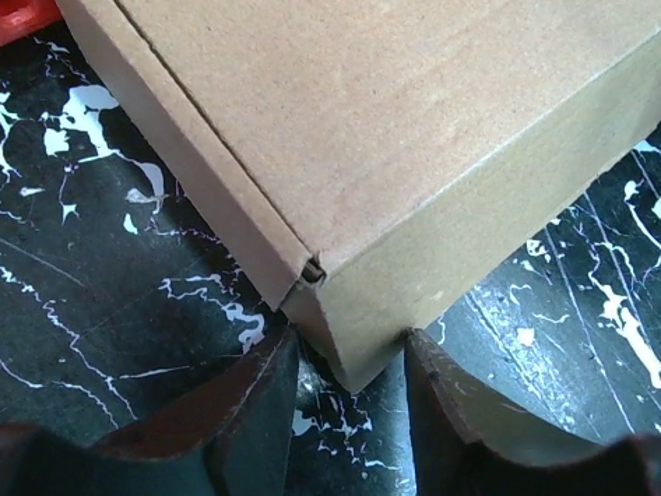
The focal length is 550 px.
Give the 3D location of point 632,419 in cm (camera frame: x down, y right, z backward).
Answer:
(5.6, 9.9, -17.0)

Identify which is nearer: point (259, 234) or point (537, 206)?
point (259, 234)

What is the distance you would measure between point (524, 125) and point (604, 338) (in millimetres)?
90

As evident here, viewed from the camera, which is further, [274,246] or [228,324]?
[228,324]

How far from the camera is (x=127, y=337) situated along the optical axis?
0.474 feet

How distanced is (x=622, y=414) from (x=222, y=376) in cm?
13.6

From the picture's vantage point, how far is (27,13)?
140 millimetres

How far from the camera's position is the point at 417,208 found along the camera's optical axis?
11.5cm

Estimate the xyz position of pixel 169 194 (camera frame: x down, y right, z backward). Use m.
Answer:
(-0.015, -0.045, -0.156)

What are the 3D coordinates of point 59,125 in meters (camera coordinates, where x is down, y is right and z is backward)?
(-0.034, -0.075, -0.155)

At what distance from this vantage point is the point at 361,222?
11.2 centimetres

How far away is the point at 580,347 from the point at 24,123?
17.9 cm

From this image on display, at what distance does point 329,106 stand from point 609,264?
12.2cm

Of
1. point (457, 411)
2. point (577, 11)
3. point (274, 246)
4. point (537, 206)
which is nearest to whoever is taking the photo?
point (457, 411)

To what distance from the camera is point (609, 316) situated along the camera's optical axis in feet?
0.58

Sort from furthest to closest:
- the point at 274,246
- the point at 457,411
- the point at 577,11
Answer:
the point at 577,11, the point at 274,246, the point at 457,411

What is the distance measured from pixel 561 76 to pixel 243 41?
0.247ft

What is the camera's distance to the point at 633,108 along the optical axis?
166mm

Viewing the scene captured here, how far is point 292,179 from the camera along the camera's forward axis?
0.11 m

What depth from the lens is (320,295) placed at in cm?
11.1

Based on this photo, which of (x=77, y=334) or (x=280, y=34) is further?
(x=77, y=334)

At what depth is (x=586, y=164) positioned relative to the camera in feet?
0.55

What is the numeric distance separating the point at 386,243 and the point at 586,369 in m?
0.10
